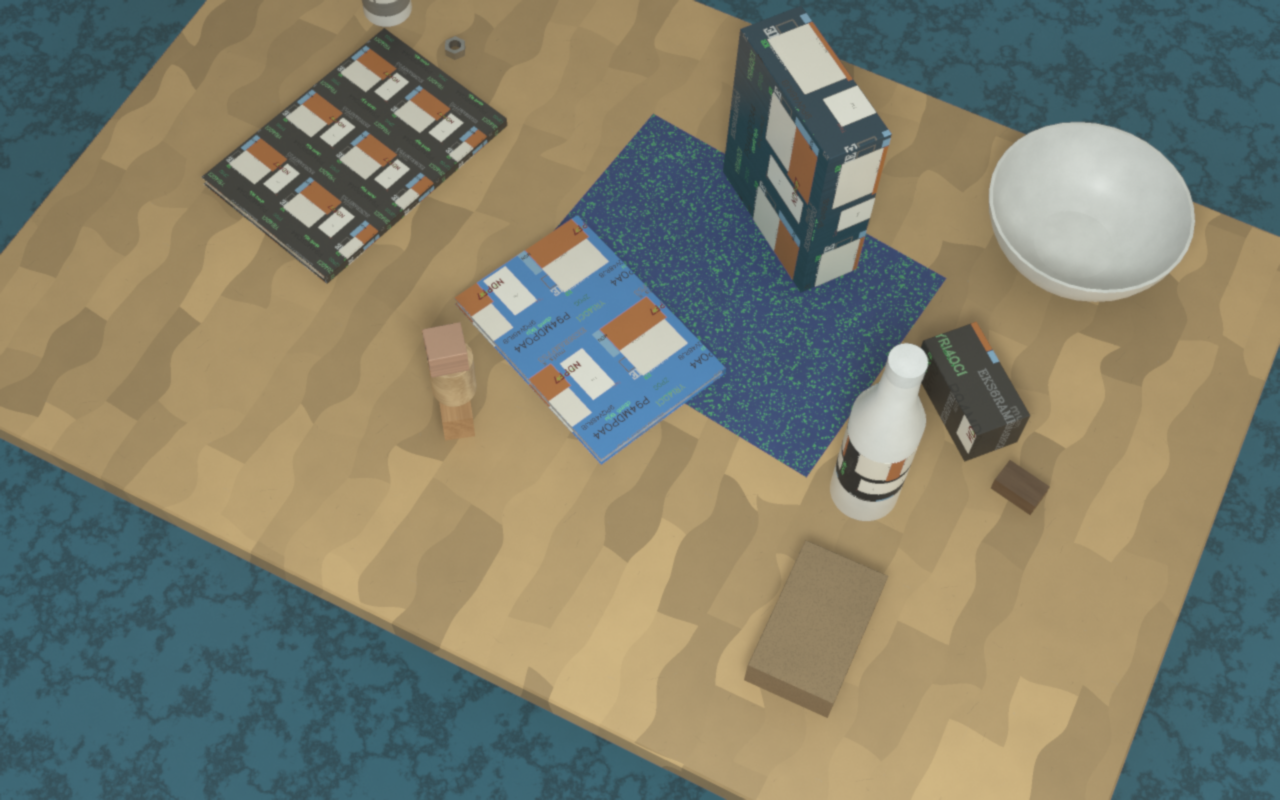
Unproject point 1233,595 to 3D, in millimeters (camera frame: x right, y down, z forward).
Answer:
(814, 268, 2355)

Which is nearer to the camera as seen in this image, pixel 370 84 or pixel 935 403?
pixel 935 403

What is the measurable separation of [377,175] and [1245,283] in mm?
826

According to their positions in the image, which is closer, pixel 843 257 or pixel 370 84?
pixel 843 257

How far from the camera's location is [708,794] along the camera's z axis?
220.4 cm

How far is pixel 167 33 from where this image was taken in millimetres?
2758

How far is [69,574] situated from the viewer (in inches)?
91.33

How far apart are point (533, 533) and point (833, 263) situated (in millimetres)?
375

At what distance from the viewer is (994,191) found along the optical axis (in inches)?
62.74

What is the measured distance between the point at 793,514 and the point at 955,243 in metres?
0.33

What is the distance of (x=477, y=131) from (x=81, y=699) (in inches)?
41.04

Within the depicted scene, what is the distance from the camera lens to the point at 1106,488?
1512mm

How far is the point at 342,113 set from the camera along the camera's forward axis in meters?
1.66

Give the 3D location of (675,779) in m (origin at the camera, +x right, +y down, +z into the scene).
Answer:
(0.046, 0.489, 2.212)

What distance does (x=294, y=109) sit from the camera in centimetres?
166.4

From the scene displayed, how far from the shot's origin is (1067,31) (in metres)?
2.81
